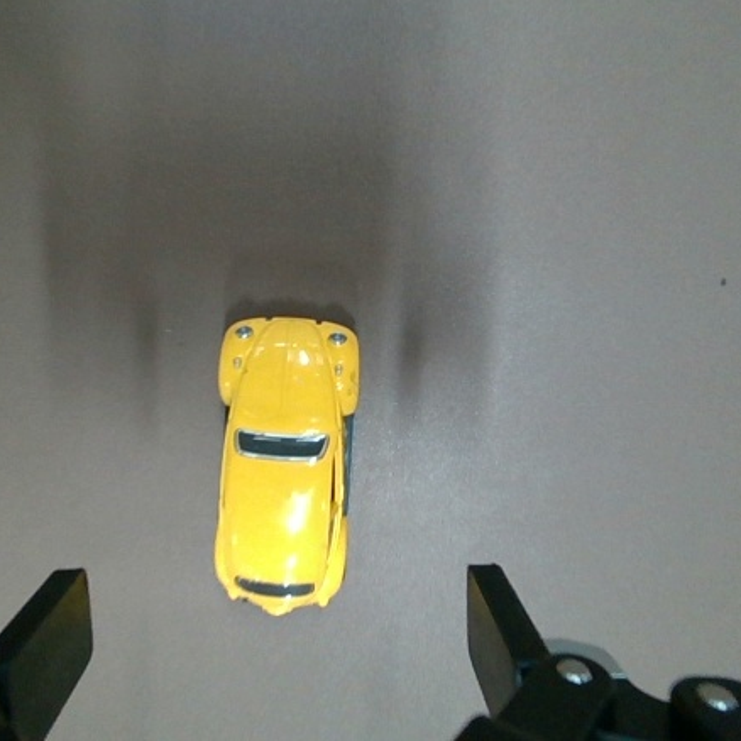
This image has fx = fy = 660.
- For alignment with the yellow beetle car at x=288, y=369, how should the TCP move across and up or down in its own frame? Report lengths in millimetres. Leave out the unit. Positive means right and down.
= (1, -47)
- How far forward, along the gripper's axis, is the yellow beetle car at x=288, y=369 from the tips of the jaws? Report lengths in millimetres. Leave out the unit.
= 34
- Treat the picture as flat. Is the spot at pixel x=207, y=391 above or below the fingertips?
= above
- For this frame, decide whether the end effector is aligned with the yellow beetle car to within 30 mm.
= nope
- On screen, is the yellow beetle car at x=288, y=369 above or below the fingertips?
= above
